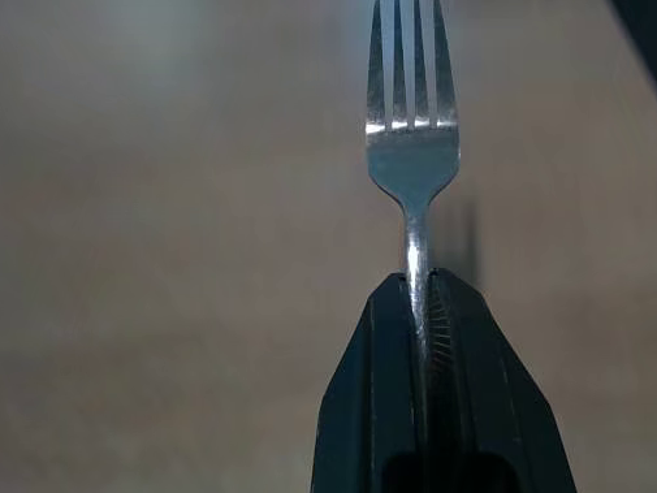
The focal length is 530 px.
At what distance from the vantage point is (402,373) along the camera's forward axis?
0.075 meters

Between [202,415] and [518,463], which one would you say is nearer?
[518,463]

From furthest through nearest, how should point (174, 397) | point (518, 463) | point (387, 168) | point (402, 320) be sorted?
1. point (174, 397)
2. point (387, 168)
3. point (402, 320)
4. point (518, 463)

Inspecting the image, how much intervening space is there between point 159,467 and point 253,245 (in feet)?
0.232

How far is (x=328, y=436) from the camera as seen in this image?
6.7 cm

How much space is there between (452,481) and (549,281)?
0.293 feet

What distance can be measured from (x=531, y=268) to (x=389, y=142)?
61 millimetres

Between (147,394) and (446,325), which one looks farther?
(147,394)

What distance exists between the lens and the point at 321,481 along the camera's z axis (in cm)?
6.5

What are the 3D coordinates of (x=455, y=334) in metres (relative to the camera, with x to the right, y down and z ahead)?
(0.020, 0.013, 0.081)

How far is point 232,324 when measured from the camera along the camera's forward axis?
0.162m

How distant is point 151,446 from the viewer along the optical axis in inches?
5.70

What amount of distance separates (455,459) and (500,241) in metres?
0.097

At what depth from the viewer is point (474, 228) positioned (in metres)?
0.161

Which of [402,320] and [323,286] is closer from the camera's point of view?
[402,320]

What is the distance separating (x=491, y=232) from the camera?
0.523 ft

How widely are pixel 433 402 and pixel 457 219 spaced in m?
0.094

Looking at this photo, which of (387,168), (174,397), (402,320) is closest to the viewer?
(402,320)

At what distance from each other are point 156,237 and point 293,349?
0.069 metres

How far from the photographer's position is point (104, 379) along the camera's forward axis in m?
0.159

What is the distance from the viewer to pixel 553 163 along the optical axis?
0.172m

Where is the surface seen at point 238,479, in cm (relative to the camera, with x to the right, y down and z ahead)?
(-2.2, 5.8, 13.6)

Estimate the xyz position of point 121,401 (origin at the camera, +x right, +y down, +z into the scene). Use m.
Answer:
(-0.058, 0.043, 0.154)
